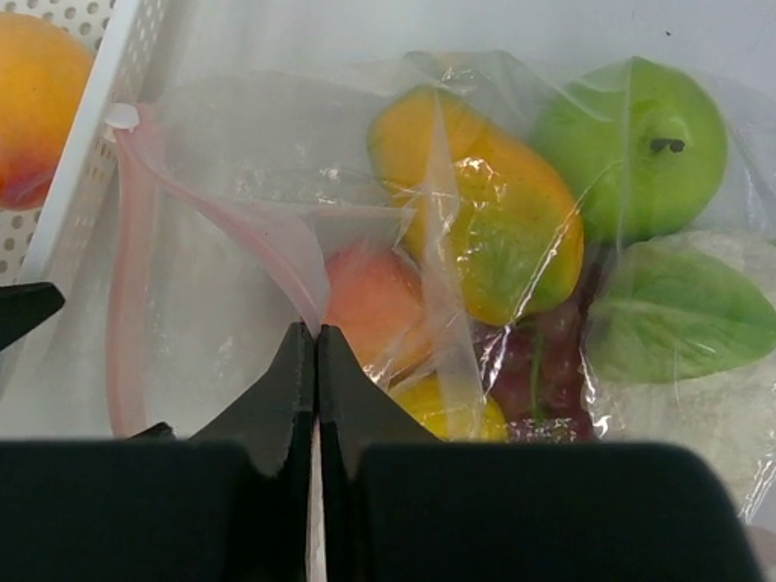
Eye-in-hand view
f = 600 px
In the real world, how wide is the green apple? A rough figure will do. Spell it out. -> Seven centimetres.
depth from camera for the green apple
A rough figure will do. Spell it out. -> Twenty-four centimetres.
